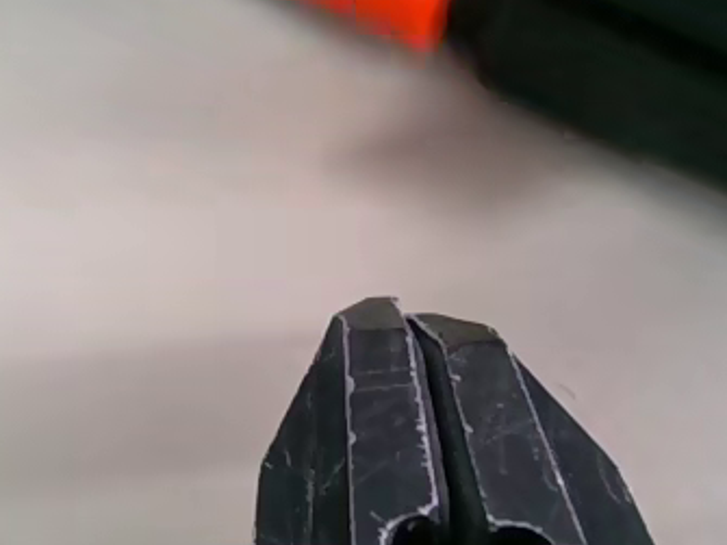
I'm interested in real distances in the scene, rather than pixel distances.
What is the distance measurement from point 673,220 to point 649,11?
0.039 meters

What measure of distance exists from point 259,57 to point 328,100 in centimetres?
1.6

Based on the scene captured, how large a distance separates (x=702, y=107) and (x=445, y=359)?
0.286ft

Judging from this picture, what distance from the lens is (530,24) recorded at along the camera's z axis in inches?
5.65

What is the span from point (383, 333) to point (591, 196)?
0.282ft

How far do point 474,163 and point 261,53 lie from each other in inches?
1.78

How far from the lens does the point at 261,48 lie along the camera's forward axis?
6.44 inches

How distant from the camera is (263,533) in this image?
0.066 metres

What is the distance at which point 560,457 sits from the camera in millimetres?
68

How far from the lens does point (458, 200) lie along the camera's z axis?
0.150 meters

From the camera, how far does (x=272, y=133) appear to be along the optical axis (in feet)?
0.497

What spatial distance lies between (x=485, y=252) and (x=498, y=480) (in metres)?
0.082

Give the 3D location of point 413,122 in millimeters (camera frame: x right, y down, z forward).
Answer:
(9, -27, 159)

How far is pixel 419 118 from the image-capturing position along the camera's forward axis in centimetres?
16.0

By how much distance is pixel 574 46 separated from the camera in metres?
0.144

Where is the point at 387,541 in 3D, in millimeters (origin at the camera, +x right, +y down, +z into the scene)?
(2, 19, 60)

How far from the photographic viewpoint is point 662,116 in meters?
0.148

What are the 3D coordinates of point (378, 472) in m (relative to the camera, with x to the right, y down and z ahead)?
(0.001, 0.015, 0.066)
